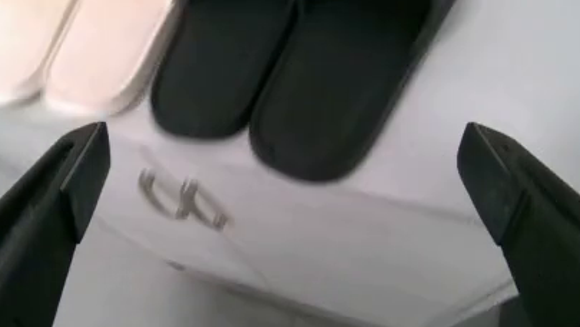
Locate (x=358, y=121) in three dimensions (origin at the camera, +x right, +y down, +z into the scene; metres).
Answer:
(0.050, -0.031, 0.347)

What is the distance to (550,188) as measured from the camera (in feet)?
0.330

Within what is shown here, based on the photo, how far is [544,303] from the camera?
0.318ft

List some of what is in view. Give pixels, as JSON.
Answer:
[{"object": "black slippers", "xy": [310, 26]}]

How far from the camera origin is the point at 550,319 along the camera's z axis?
0.310 ft

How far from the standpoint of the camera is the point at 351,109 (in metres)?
0.349

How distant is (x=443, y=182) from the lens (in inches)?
13.82

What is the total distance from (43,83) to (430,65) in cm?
32.5

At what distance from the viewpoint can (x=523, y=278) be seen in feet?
0.345

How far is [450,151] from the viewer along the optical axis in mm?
361

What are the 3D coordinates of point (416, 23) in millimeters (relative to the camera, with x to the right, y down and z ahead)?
(95, -106, 361)

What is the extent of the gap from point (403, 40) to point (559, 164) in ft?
0.457

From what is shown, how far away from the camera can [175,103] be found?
1.209 ft

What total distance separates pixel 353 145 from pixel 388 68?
6.5cm
